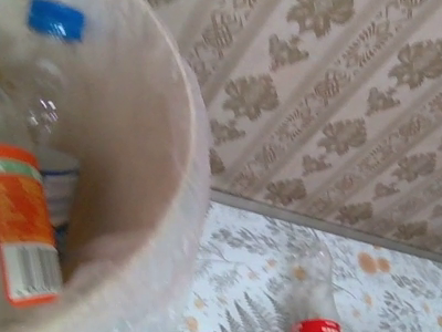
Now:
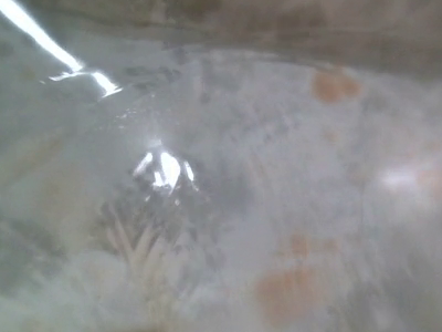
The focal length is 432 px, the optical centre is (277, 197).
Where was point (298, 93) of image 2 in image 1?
[348, 263]
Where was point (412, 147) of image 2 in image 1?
[425, 316]
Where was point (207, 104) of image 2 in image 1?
[288, 264]
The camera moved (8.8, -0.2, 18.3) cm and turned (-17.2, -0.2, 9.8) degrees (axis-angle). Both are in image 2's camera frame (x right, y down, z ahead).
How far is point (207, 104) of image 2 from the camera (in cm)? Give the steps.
Same point in image 1: (288, 264)
Lens distortion: small
Without the rotation = (288, 264) rotated by (17.2, 0.2, -9.8) degrees = (290, 131)
Parallax in x = 290 - 207 = 83 px
Pixels from centre = 290 - 277 = 13 px
Depth = (focal length · move right - pixels from centre · move ahead) / parallax = (432 · 8.8 - 13 · 18.3) / 83 = (3801.6 - 237.9) / 83 = 3563.7 / 83 = 42.9 cm
